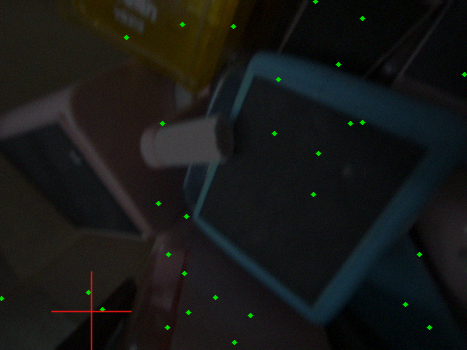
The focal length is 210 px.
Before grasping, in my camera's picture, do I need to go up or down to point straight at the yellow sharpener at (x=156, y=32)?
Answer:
up
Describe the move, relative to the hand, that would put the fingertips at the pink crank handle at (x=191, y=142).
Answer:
left by 10 mm, up by 70 mm, back by 8 mm
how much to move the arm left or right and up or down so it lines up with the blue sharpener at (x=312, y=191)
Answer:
right by 22 mm, up by 60 mm
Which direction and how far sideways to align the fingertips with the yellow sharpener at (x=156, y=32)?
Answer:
left by 23 mm
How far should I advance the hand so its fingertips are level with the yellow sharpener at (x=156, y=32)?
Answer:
16 mm
